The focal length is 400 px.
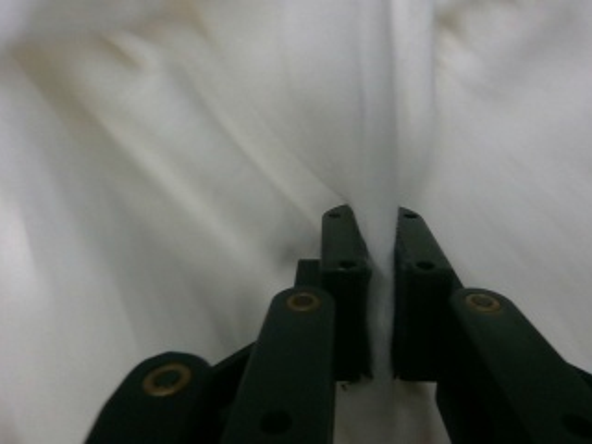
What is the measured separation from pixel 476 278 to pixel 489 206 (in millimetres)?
29

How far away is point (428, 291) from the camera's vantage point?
77 mm

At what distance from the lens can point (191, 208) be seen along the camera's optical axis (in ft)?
0.46

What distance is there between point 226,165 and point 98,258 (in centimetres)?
5.4

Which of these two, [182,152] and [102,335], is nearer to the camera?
[102,335]

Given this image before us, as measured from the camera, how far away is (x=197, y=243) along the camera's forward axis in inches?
5.32

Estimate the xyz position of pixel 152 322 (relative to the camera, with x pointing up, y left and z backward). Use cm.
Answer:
(-2.9, 4.1, -11.9)

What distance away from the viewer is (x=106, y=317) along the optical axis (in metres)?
0.12

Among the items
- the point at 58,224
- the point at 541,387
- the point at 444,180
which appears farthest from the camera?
the point at 444,180

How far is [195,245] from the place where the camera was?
135 millimetres

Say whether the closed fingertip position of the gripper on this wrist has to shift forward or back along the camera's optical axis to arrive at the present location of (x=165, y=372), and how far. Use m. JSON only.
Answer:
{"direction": "back", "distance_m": 0.048}

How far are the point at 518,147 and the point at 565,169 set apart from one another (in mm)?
19

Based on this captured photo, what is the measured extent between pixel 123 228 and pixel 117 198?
0.01m

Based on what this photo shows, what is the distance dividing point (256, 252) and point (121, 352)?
48mm

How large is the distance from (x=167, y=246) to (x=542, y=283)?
0.13 m

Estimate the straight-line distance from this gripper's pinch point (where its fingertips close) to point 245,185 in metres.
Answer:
0.06

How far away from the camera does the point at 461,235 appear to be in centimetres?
13.9

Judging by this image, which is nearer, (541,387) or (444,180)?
(541,387)

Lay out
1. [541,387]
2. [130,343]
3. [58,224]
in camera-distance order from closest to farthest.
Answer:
1. [541,387]
2. [130,343]
3. [58,224]

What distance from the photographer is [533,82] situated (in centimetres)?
16.1

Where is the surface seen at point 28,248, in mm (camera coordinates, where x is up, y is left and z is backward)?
(-8, 81, -129)

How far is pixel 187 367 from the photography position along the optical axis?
64 millimetres

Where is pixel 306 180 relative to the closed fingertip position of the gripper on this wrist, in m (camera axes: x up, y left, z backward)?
(0.023, 0.014, -0.046)

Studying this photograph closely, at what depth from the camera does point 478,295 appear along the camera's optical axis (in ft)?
0.24

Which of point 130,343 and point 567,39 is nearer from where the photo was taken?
point 130,343

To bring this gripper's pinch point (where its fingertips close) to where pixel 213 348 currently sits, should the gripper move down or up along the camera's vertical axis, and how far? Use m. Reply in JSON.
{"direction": "down", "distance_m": 0.029}

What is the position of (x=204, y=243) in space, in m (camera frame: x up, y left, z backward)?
(-0.007, 0.030, -0.135)
